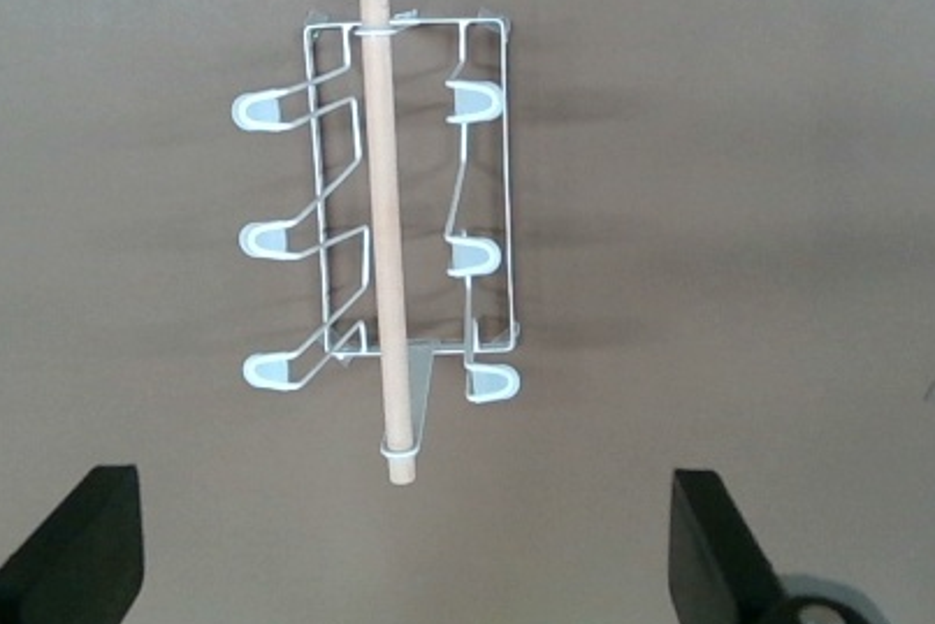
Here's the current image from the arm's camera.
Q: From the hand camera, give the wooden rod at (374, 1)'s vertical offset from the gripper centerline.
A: 0.125 meters up.
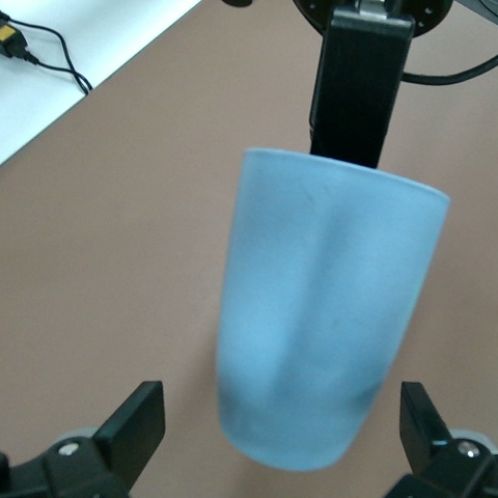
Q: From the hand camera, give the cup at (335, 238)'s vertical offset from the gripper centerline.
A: 0.069 meters up.
